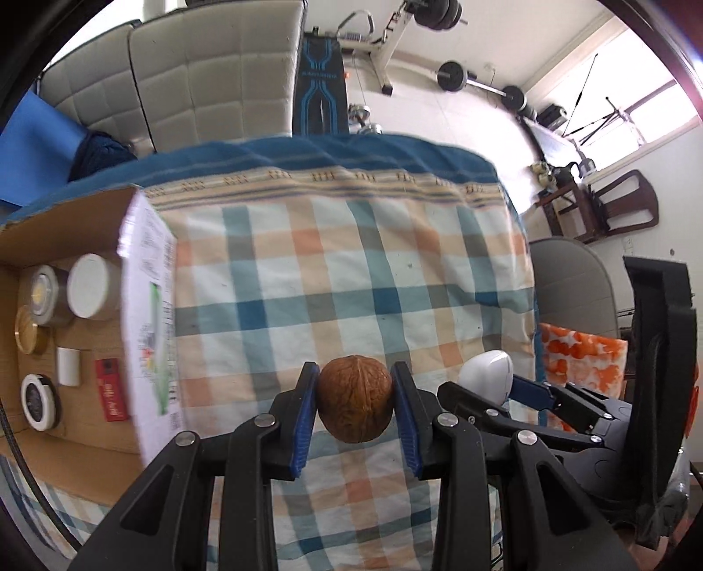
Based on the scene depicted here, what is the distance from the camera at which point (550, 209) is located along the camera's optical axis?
5.456 ft

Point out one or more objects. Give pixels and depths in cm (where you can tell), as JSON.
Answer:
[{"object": "checked cloth", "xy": [352, 272]}, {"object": "open cardboard box", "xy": [88, 444]}, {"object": "red packet", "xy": [110, 389]}, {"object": "white case", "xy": [488, 374]}, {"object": "brown walnut", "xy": [355, 399], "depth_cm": 9.8}]

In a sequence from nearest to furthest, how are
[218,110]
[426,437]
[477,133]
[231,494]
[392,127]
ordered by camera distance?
[231,494] → [426,437] → [218,110] → [392,127] → [477,133]

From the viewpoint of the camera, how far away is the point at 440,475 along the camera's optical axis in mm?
65

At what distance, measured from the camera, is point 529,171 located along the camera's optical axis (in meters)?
1.789

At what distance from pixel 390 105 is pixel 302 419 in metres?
1.883

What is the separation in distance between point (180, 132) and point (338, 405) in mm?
800

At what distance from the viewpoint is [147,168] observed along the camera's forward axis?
0.255 m

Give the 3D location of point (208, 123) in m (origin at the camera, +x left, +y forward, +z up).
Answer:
(0.388, 0.532, 0.480)

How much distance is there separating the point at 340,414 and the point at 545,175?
8.064 ft

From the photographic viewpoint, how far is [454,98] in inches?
65.75

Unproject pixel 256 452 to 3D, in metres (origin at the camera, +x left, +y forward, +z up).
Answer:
(0.026, 0.063, -0.041)

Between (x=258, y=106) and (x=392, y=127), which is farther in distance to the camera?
(x=392, y=127)

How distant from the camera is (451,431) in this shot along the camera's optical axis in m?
0.070

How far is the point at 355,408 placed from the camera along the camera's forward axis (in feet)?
0.321

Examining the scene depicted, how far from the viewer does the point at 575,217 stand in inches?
60.95

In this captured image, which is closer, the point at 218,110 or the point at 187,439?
the point at 187,439
